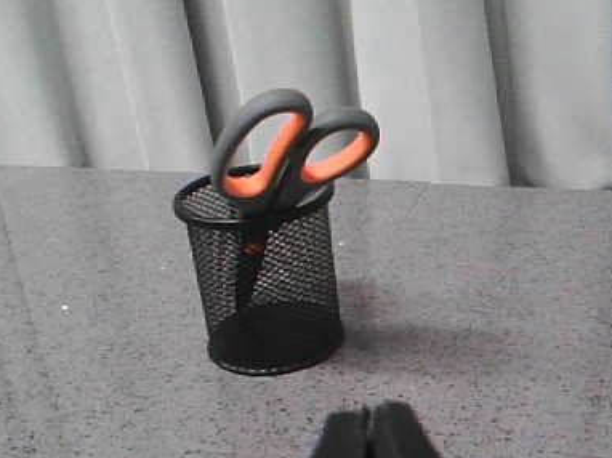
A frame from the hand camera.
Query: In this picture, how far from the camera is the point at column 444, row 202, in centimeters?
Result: ~64.9 cm.
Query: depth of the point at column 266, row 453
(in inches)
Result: ~14.9 in.
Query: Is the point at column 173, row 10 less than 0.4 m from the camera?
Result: Nope.
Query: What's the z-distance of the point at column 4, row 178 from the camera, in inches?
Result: ~32.5 in.
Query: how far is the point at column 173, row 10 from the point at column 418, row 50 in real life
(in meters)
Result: ~0.237 m.
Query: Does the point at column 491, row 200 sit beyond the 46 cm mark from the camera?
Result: Yep.
